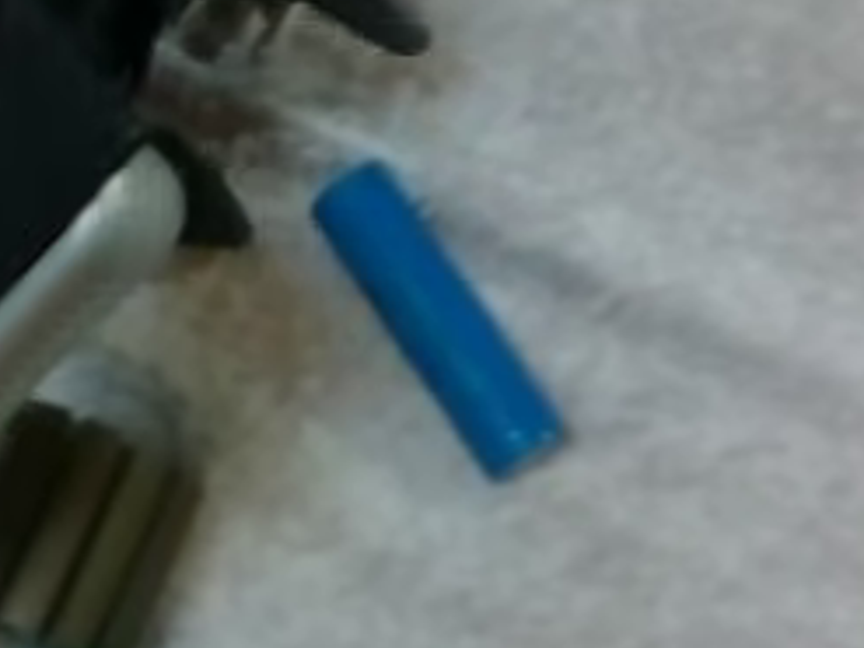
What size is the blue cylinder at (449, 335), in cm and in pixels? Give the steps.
Physical span: about 6.6 cm
Edges: (341, 179), (536, 461)
Span in the image = sqrt((536 - 341)^2 + (461 - 179)^2) = 343 px
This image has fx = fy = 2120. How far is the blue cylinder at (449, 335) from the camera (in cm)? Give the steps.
Depth = focal length * physical span / span in the image = 2120 * 6.6 / 343 = 40.8 cm
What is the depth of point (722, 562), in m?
0.397
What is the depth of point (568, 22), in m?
0.424
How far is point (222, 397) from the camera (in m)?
0.416
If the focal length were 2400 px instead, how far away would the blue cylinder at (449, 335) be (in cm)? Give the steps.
Depth = focal length * physical span / span in the image = 2400 * 6.6 / 343 = 46.2 cm
